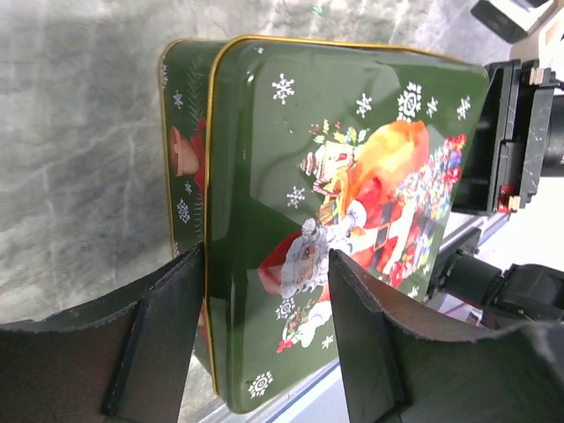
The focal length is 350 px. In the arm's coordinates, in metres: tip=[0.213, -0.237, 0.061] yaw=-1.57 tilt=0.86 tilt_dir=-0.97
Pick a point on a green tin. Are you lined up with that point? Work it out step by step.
Green tin: at (314, 147)
Spot straight below the gripper: (267, 254)
Gap right in the image ≈ 0.011 m
Gap up in the image ≈ 0.047 m
Image right, in the arm's axes = (cos(yaw), sin(yaw)) = (cos(-1.57), sin(-1.57)) = (0.001, -1.000)
Image up, in the arm's axes = (-sin(yaw), cos(yaw)) = (1.000, 0.001)
Move = gap right × image right + gap up × image up = 0.011 × (0.001, -1.000) + 0.047 × (1.000, 0.001) = (0.047, -0.011) m
Target = tip + move = (0.213, -0.237) + (0.047, -0.011) = (0.260, -0.248) m
Length of the move = √(0.047² + (-0.011)²) = 0.048 m
Lined up (within 0.02 m)? 0.048 ≥ 0.02, so no
